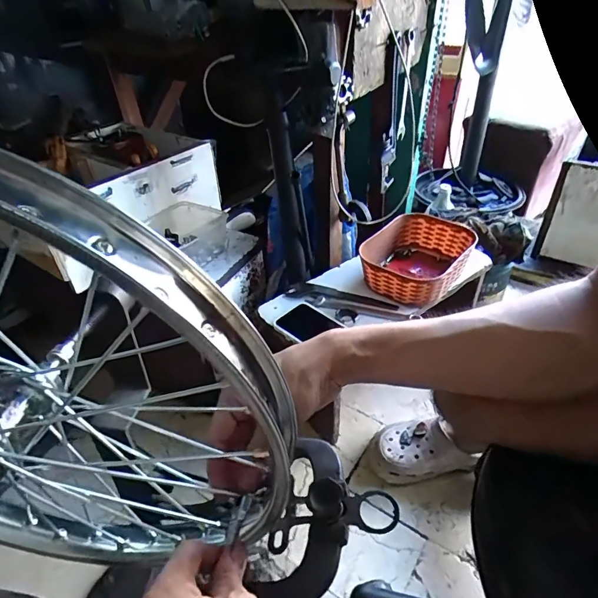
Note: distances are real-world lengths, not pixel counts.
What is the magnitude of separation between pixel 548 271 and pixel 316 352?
1018mm

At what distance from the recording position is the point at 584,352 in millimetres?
307

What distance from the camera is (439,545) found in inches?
26.25

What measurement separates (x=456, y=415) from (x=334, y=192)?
46.8 centimetres

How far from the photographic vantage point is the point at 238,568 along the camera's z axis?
11.01 inches

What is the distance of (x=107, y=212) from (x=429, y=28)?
0.794m

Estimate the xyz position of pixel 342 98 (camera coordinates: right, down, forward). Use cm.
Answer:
(6.5, -29.9, 63.5)

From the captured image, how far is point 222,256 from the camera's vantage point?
2.584 feet

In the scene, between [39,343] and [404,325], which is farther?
[39,343]

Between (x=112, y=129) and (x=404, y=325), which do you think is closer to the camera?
(x=404, y=325)

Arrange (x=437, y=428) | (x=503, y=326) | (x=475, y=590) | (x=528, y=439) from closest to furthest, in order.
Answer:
(x=503, y=326) → (x=528, y=439) → (x=475, y=590) → (x=437, y=428)

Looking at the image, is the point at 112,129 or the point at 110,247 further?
the point at 112,129

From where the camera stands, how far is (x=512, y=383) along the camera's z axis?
0.323 meters

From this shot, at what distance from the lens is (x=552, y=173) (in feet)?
4.476

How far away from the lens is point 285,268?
2.828 feet

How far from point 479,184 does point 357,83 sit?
836 mm

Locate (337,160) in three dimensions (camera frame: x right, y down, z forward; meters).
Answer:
(0.064, -0.228, 0.703)

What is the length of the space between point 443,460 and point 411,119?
0.638 metres

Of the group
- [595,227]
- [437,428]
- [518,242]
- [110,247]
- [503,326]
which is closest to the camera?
[110,247]

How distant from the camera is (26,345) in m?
0.634

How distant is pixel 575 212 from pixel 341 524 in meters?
1.039

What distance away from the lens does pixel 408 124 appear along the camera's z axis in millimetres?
831

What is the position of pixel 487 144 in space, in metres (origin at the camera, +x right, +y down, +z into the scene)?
(0.575, -0.471, 1.295)
